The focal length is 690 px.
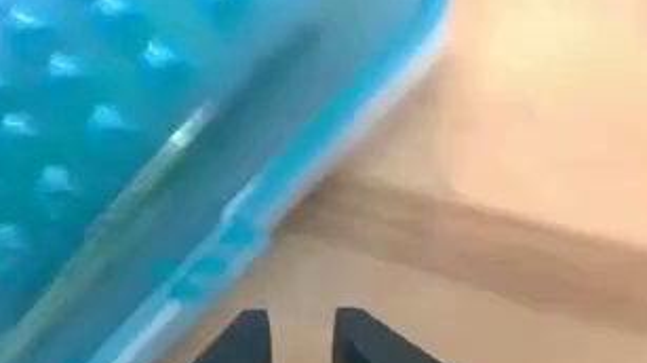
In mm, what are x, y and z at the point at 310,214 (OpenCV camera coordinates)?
(-4, 9, 181)

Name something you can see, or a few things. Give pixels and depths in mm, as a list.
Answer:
- box (106, 85): 136 mm

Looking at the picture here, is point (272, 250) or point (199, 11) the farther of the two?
point (272, 250)

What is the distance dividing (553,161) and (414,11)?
0.190ft

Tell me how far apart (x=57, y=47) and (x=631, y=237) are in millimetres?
129

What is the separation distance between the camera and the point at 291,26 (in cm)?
13.0

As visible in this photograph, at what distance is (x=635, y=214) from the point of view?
0.511ft

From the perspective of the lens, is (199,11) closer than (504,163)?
Yes

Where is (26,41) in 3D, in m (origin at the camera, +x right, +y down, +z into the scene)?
(-0.063, -0.030, 0.142)

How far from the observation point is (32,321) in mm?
138

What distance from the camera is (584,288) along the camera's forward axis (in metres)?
0.156

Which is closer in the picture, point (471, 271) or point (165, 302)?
point (165, 302)

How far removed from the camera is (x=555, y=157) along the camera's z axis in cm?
16.3

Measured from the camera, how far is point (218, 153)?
0.132 m

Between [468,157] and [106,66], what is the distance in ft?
0.285

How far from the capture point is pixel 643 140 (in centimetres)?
15.8

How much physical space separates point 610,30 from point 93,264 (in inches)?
4.94

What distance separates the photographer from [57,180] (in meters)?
0.137
